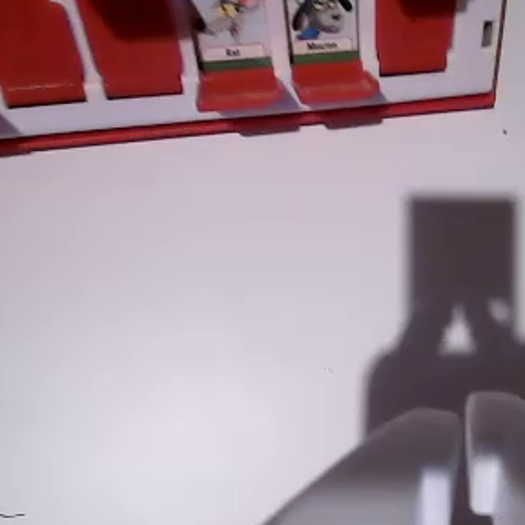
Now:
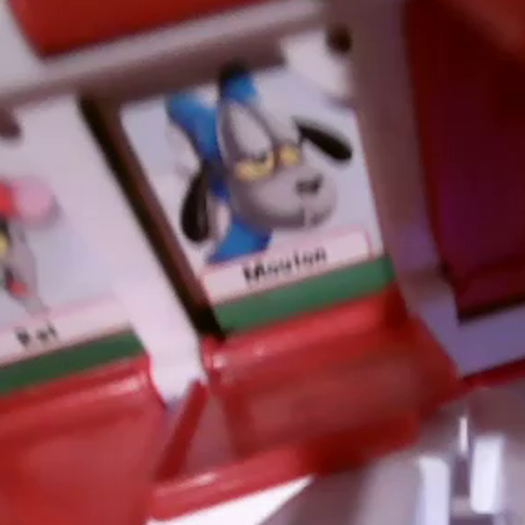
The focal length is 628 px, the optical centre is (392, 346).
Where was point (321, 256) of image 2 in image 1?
[335, 45]
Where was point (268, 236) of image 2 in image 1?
[319, 33]
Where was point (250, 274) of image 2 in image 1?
[310, 46]
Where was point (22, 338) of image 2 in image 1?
[227, 52]
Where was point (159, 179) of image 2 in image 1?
[290, 4]
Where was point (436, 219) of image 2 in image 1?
[376, 34]
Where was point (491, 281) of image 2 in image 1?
[391, 63]
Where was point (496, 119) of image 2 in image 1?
[397, 2]
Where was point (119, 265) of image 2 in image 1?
[274, 28]
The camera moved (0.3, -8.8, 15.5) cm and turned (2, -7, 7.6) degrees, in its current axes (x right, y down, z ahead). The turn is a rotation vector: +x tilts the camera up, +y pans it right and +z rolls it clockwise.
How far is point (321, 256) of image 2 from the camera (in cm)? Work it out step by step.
In image 1: (335, 45)
Lens distortion: small
Corrected for the turn = (335, 45) rotated by (-2, 7, -7.6) degrees = (375, 78)
Parallax in y = 78 - 256 = -178 px
Pixels from centre = 78 - 346 = -268 px
Depth = (focal length * move down - pixels from centre * move ahead) / parallax = (628 * (-8.8) - (-268) * 15.5) / (-178) = (-5526.4 - (-4154)) / (-178) = -1372.4 / (-178) = 7.7 cm
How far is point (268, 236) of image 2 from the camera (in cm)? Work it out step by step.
In image 1: (319, 33)
Lens distortion: small
Corrected for the turn = (319, 33) rotated by (-2, 7, -7.6) degrees = (358, 70)
Parallax in y = 70 - 236 = -166 px
Pixels from centre = 70 - 346 = -276 px
Depth = (focal length * move down - pixels from centre * move ahead) / parallax = (628 * (-8.8) - (-276) * 15.5) / (-166) = (-5526.4 - (-4278)) / (-166) = -1248.4 / (-166) = 7.5 cm
